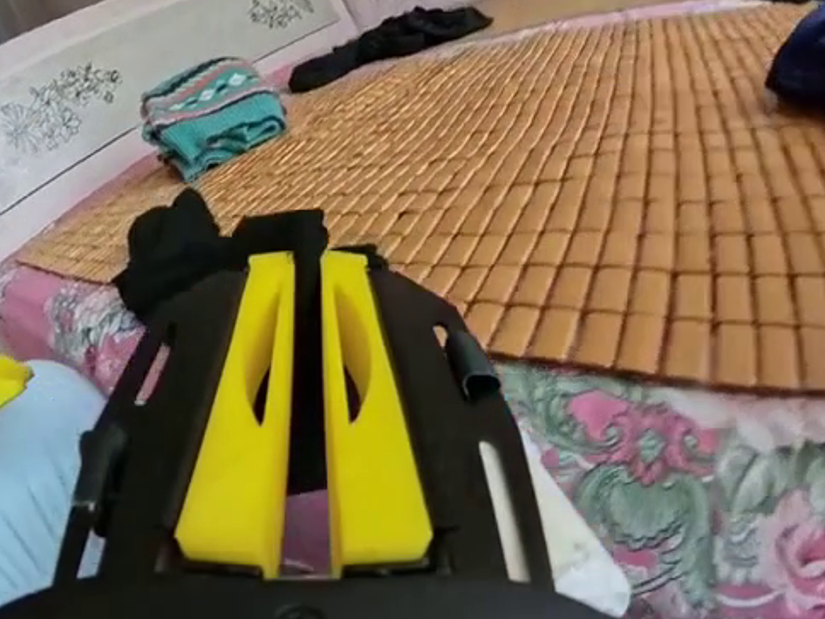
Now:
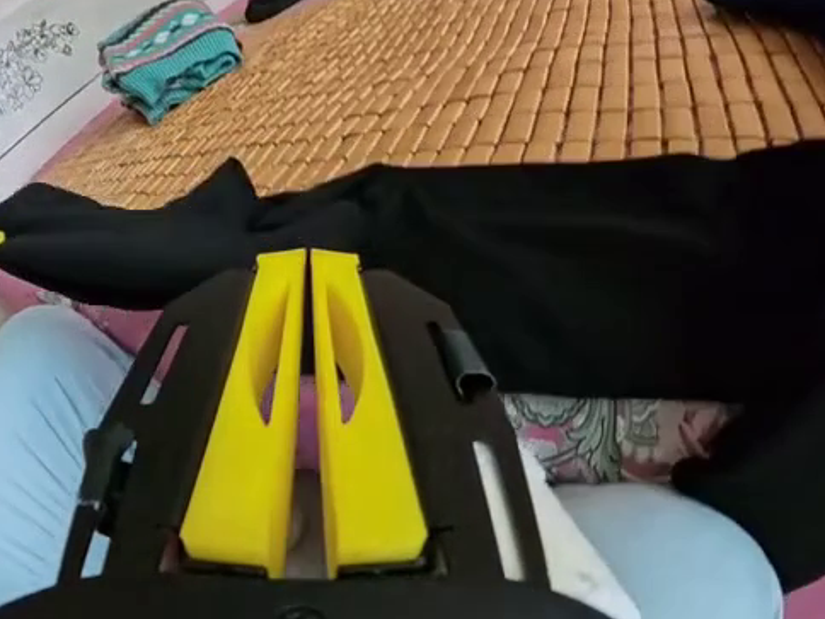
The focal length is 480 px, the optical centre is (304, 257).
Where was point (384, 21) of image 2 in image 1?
[436, 98]
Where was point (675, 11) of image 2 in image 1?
[740, 102]
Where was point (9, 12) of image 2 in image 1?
[56, 51]
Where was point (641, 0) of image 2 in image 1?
[704, 90]
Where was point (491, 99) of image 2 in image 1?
[561, 184]
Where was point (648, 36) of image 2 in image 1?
[717, 127]
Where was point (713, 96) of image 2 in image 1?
[789, 189]
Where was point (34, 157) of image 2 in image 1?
[63, 199]
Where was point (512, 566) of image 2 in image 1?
on the gripper
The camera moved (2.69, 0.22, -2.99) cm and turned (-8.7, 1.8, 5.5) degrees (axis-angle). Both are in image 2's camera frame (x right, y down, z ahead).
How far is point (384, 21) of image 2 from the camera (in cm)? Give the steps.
Same point in image 1: (436, 98)
Lens distortion: too large to triangulate
Estimated depth ≈ 67.1 cm
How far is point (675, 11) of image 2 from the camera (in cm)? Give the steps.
Same point in image 1: (740, 102)
Lens distortion: too large to triangulate
Estimated depth ≈ 33.3 cm
